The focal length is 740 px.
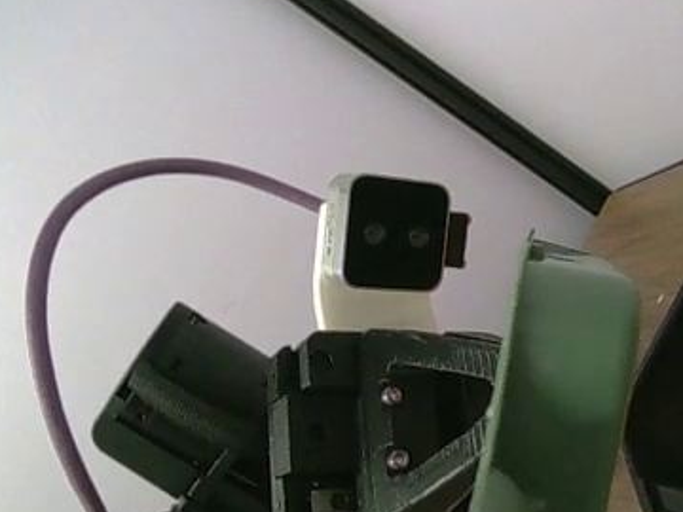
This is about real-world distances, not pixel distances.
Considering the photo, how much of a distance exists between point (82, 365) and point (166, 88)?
0.300 m

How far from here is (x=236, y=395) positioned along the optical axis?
1.036ft

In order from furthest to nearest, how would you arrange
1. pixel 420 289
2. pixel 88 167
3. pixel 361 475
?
pixel 88 167, pixel 420 289, pixel 361 475

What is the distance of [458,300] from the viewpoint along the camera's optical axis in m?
0.848

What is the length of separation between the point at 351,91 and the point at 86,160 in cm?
29.3

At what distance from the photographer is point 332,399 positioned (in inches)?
9.97

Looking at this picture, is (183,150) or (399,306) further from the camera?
(183,150)

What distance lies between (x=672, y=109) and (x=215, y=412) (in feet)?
1.858

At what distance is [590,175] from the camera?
0.878 m

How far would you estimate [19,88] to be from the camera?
0.791 meters

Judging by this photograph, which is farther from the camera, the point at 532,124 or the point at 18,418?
the point at 532,124

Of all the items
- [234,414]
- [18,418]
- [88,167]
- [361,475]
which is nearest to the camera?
[361,475]

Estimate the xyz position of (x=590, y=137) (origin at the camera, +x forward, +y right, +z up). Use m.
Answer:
(0.811, 0.279, 0.133)

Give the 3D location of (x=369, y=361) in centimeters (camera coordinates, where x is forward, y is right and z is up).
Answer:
(24.9, 1.0, -3.6)

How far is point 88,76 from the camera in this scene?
2.651 feet

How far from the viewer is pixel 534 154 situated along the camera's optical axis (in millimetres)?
876

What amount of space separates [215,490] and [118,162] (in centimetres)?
55.1

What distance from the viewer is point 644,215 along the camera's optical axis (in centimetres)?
71.7

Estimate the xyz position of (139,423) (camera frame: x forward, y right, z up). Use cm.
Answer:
(31.8, -8.4, -7.1)

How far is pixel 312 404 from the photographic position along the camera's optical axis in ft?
0.828

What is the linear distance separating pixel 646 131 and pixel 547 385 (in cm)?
70.8

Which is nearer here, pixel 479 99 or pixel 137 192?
pixel 137 192

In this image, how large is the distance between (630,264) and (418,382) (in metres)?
0.509
